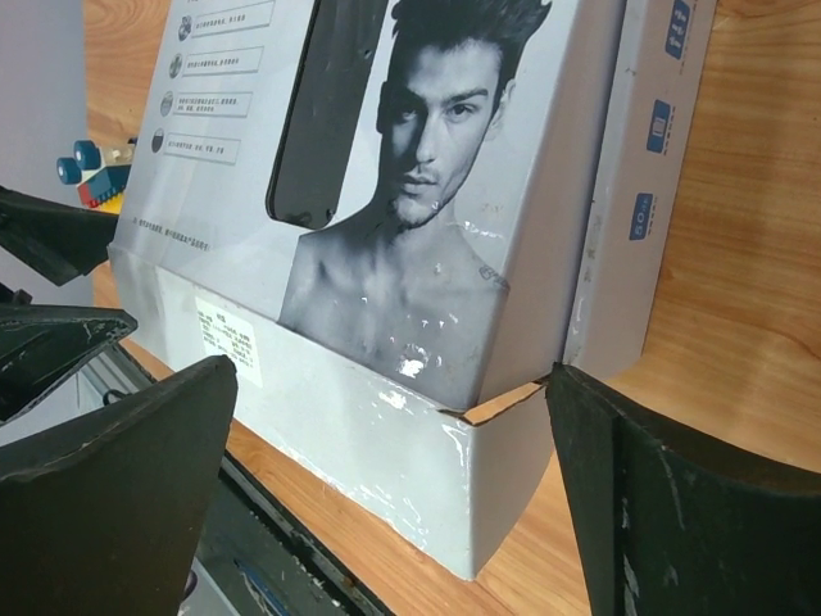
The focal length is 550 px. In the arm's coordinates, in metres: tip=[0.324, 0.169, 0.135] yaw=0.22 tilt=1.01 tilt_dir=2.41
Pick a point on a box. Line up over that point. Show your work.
Box: pixel (358, 223)
Going straight down, the gripper lands at: (419, 364)
Gap right in the picture: about -0.035 m
Gap up in the picture: about 0.041 m
Picture right, in the arm's axes = (cos(yaw), sin(yaw)) = (cos(0.22), sin(0.22)) = (0.976, 0.218)
Picture up, in the arm's axes = (-sin(yaw), cos(yaw)) = (-0.218, 0.976)
Move = gap right * picture right + gap up * picture up = -0.035 * (0.976, 0.218) + 0.041 * (-0.218, 0.976) = (-0.043, 0.032) m
Goal = tip + move = (0.324, 0.169) + (-0.043, 0.032) = (0.281, 0.201) m
Length of the move = sqrt((-0.043)^2 + 0.032^2) = 0.054 m
Lined up already (within 0.02 m)? 0.054 >= 0.02, so no
